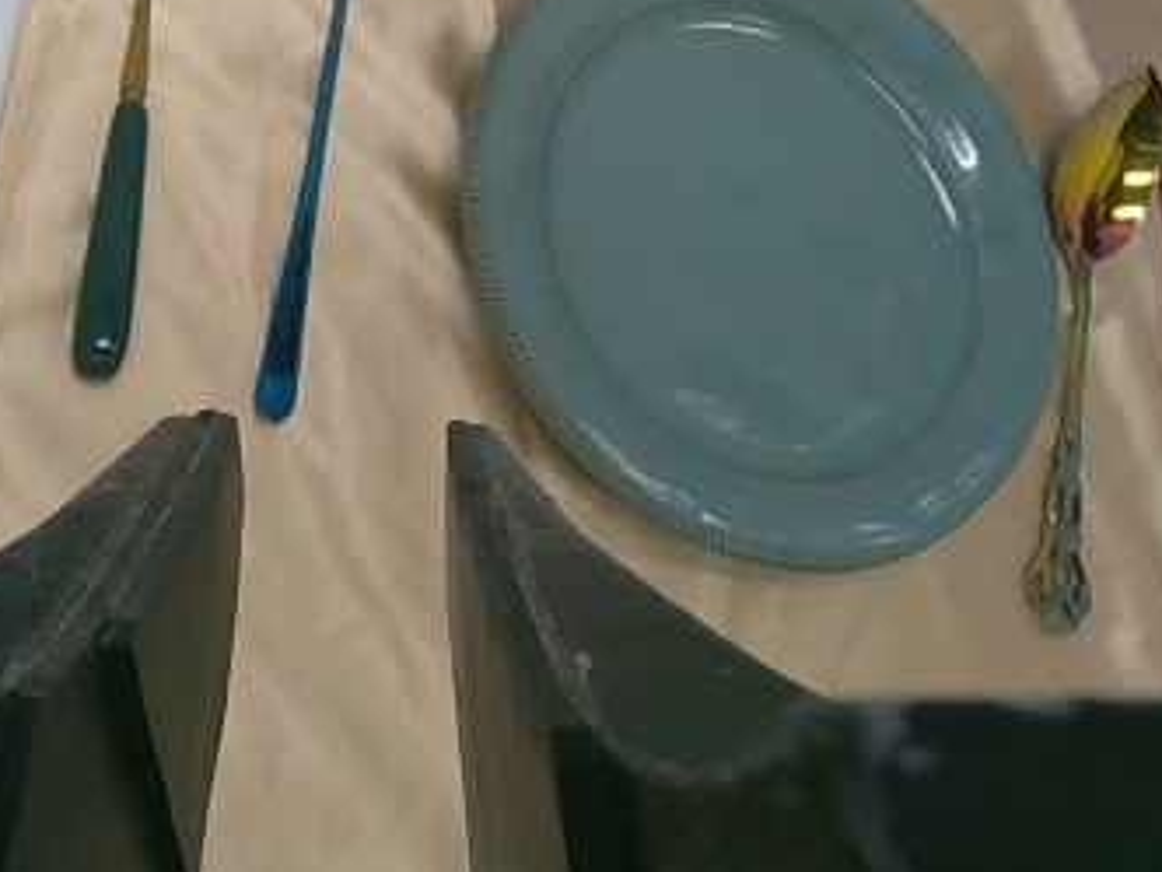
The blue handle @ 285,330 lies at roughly 392 mm from the camera.
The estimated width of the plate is 215 mm.
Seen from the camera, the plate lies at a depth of 452 mm.
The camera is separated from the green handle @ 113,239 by 378 mm.
